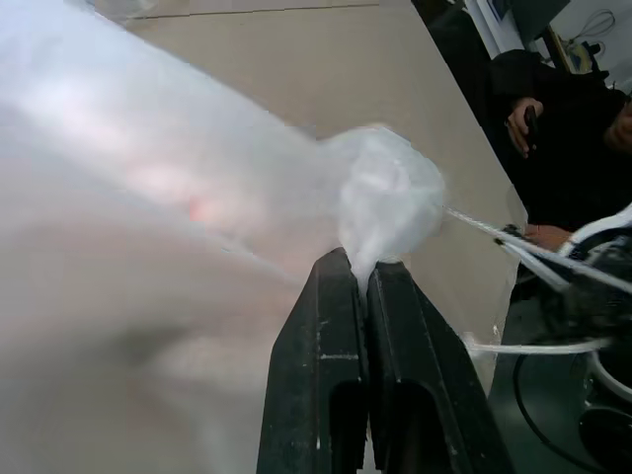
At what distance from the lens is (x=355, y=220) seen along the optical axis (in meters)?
0.089

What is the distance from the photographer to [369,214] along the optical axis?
8.8 centimetres

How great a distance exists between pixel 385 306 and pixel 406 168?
0.037 metres

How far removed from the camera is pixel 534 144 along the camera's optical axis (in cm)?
90.7

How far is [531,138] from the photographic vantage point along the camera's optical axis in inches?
35.61

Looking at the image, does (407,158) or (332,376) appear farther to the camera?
(407,158)

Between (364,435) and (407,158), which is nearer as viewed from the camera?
(364,435)

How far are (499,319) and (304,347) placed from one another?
43.7 cm

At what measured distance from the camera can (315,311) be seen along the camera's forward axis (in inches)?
2.71

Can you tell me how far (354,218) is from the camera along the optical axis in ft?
0.294

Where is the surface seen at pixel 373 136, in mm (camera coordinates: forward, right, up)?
(103, 15, 27)

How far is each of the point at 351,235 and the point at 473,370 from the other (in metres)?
0.038

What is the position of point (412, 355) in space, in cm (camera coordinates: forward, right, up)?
(6.2, 1.5, -1.8)

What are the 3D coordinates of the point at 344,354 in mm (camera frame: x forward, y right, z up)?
(62, 4, -18)

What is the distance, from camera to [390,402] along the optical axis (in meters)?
0.060

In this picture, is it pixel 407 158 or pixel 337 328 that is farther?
pixel 407 158

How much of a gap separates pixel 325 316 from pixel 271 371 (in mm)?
13

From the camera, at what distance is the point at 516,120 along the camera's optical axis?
891mm

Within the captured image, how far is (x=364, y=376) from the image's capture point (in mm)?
60

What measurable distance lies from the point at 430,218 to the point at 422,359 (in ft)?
0.117

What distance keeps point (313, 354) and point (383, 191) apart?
4.4 cm
